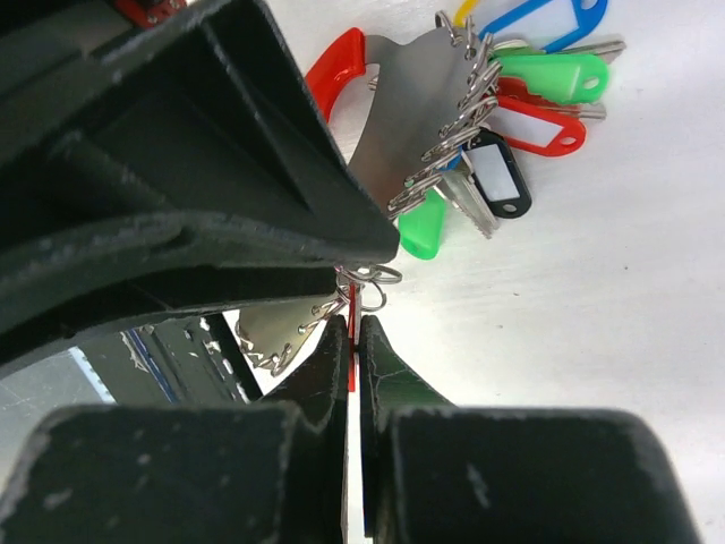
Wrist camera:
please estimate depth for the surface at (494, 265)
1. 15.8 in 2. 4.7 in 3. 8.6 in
3
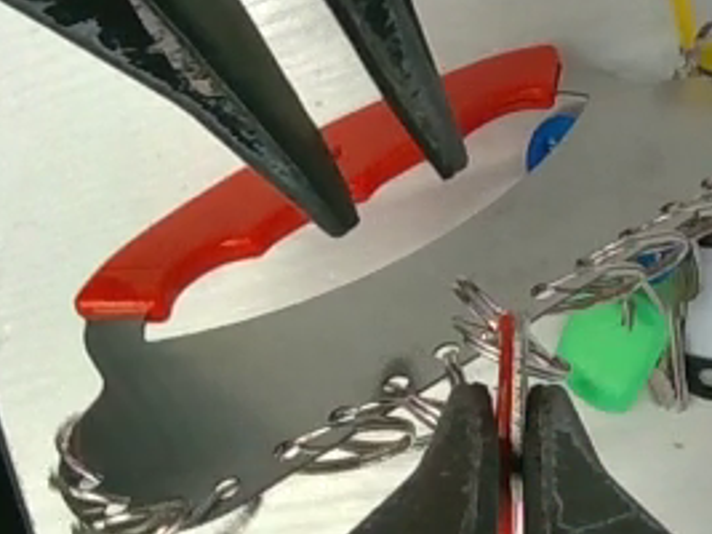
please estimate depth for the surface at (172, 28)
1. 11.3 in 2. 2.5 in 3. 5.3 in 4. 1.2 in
3
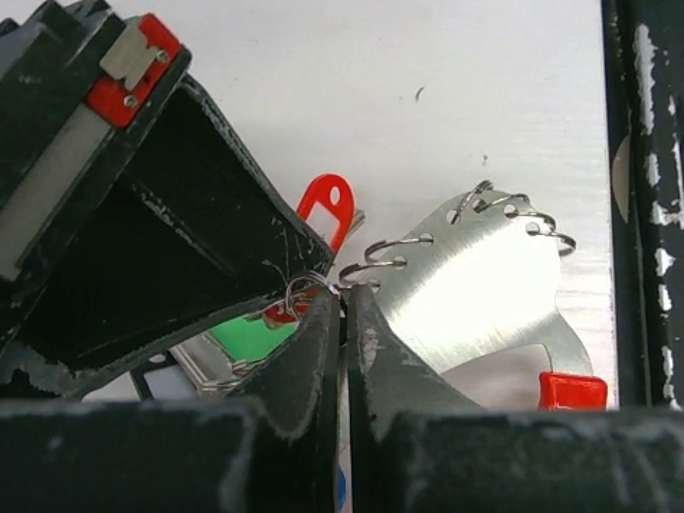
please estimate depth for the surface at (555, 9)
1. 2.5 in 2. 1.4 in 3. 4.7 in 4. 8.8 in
4
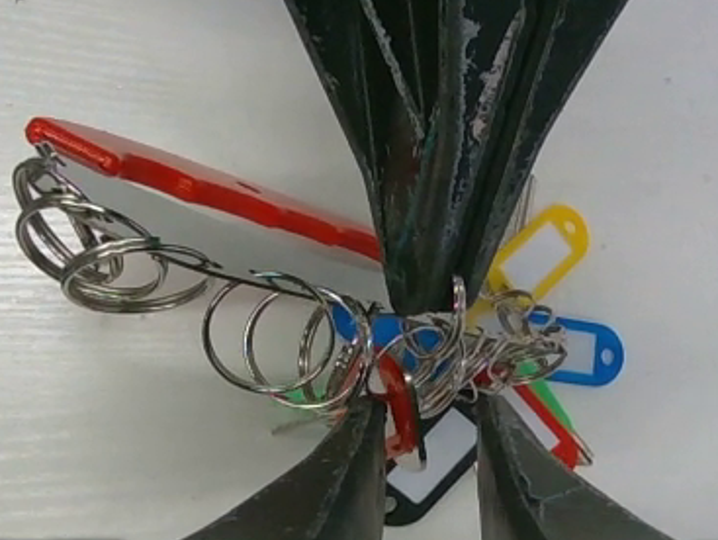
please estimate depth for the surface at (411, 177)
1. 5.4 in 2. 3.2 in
1
